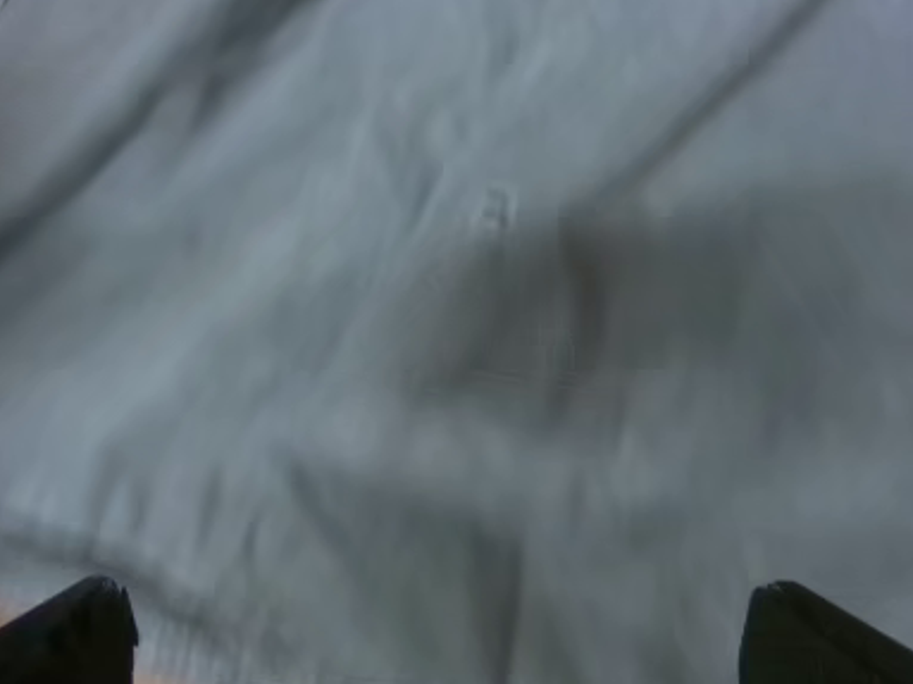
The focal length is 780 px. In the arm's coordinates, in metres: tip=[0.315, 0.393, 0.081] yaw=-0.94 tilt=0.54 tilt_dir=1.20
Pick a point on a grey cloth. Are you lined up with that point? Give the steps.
Grey cloth: pixel (451, 282)
Going straight down, the gripper lands at: (553, 498)
Offset right in the picture ≈ -0.025 m
Offset up in the picture ≈ 0.049 m
Picture right, in the arm's axes = (cos(yaw), sin(yaw)) = (cos(-0.94), sin(-0.94)) = (0.590, -0.808)
Picture up, in the arm's axes = (-sin(yaw), cos(yaw)) = (0.808, 0.590)
Move = offset right × picture right + offset up × picture up = -0.025 × (0.590, -0.808) + 0.049 × (0.808, 0.590) = (0.025, 0.049) m
Goal = tip + move = (0.315, 0.393) + (0.025, 0.049) = (0.340, 0.442) m
Distance to move = √(0.025² + 0.049²) = 0.055 m
Lined up (within 0.02 m)? 0.055 ≥ 0.02, so no
